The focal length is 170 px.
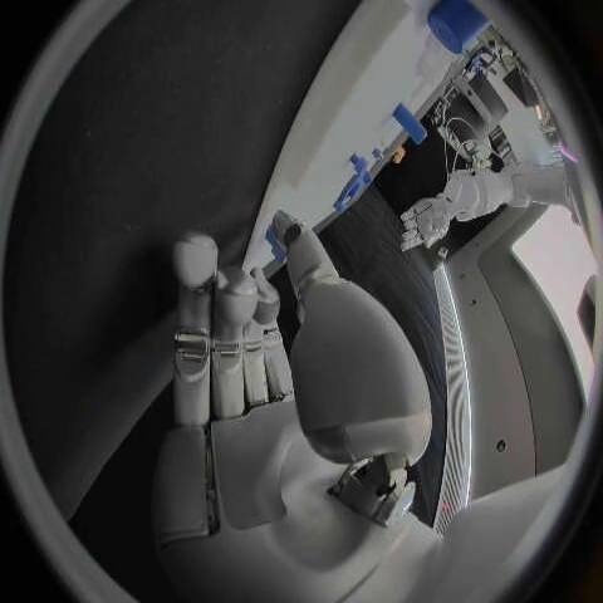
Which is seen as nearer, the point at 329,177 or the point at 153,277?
the point at 153,277

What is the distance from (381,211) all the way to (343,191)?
2061 mm

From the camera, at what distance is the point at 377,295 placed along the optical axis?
101.8cm

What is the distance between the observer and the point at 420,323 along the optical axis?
4.092ft

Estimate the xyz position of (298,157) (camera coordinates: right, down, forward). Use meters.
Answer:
(0.001, -0.068, 0.087)

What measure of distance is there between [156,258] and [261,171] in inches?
2.80

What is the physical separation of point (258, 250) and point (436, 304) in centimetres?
244.8

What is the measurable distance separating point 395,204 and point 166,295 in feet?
9.93

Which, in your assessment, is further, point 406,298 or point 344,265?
point 406,298

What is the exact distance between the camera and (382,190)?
231.9 cm

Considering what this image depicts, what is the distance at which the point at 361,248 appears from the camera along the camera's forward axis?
116.8 centimetres

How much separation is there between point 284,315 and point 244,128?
584 mm

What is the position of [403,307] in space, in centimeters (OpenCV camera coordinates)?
(83.8, 3.8, 117.8)

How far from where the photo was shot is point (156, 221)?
5.4 centimetres

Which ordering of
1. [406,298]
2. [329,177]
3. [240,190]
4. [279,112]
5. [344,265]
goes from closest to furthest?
[279,112] < [240,190] < [329,177] < [344,265] < [406,298]

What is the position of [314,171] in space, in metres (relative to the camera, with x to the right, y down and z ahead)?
(0.012, -0.071, 0.103)

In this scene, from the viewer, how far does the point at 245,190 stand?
9.2 cm

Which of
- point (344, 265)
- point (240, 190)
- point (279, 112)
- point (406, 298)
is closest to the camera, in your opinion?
point (279, 112)

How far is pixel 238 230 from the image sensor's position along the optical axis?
118 millimetres

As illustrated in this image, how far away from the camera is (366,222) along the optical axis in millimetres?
1429

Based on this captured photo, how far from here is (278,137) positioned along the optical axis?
0.257 feet

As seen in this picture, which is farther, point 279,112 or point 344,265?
point 344,265

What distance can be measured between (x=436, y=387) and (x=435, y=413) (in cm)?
20.3
